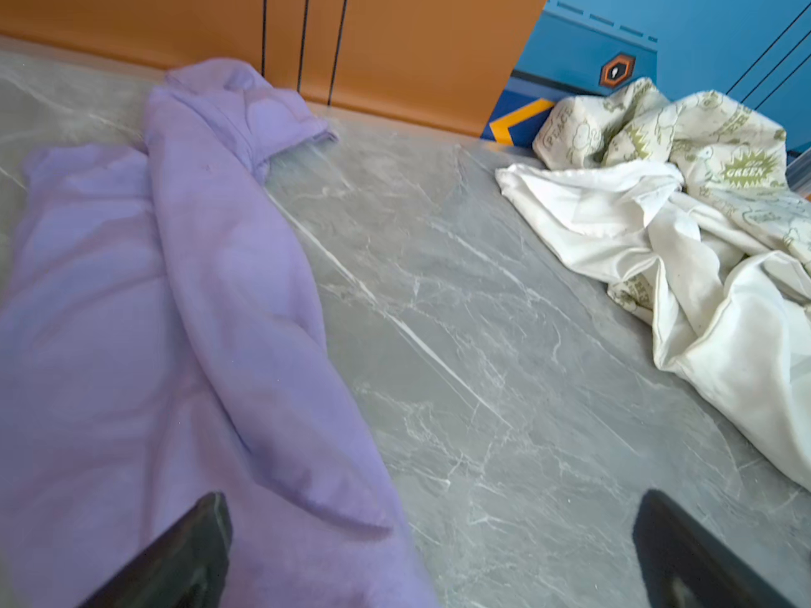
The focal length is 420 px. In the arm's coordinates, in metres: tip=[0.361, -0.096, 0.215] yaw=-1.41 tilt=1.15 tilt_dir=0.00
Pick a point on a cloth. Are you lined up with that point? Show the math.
Cloth: pixel (158, 386)
Going straight down, the gripper lands at: (314, 583)
Error right in the image ≈ -0.113 m
Error up in the image ≈ 0.095 m
Image right, in the arm's axes = (cos(yaw), sin(yaw)) = (cos(-1.41), sin(-1.41)) = (0.160, -0.987)
Image up, in the arm's axes = (-sin(yaw), cos(yaw)) = (0.987, 0.160)
Move = error right × image right + error up × image up = -0.113 × (0.160, -0.987) + 0.095 × (0.987, 0.160) = (0.076, 0.127) m
Goal = tip + move = (0.361, -0.096) + (0.076, 0.127) = (0.437, 0.031) m
Distance to move = √(0.076² + 0.127²) = 0.148 m
Lined up (within 0.02 m)? 0.148 ≥ 0.02, so no
